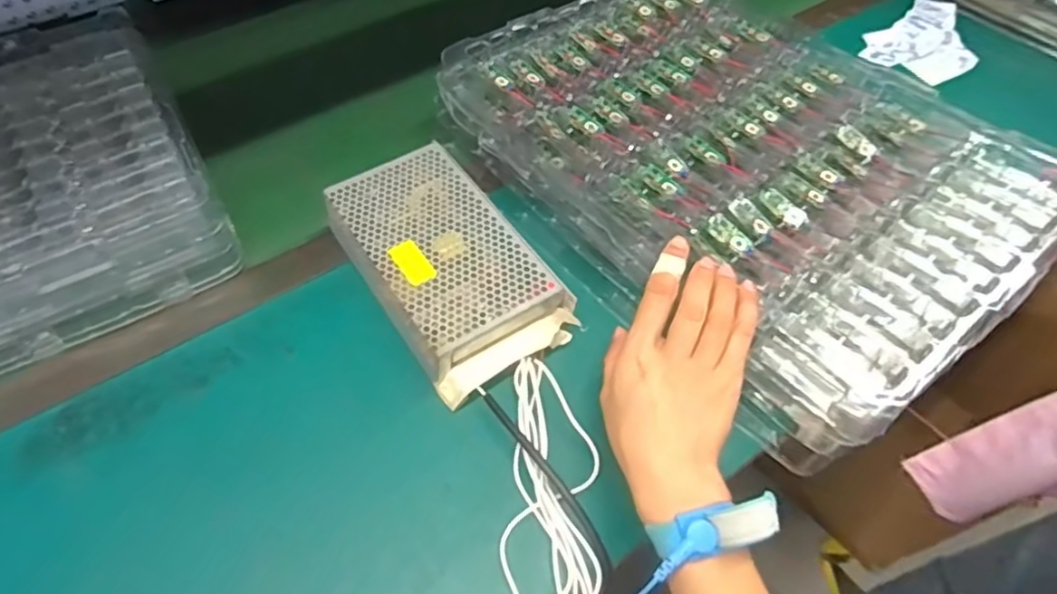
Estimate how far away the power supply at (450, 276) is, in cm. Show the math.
Edge pixels: (386, 162), (517, 364)
Real size ~ 19.2 cm
Apparent size = sqrt((517 - 386)**2 + (364 - 162)**2) = 241 px
Focal length ~ 640 px
Distance from the camera = focal length * real size / apparent size = 640 * 19.2 / 241 = 51.0 cm
